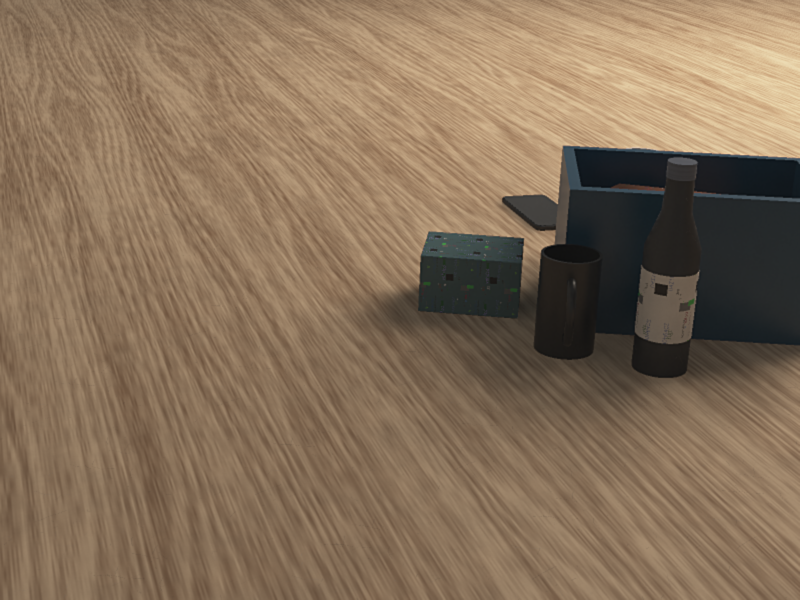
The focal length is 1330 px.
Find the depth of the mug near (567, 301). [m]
1.40 metres from the camera.
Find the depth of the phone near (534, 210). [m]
1.95 metres from the camera.
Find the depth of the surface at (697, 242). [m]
1.38 metres from the camera.
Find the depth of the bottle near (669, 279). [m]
1.38 metres from the camera.
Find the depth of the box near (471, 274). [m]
1.55 metres from the camera.
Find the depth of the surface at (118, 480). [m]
1.17 metres from the camera.
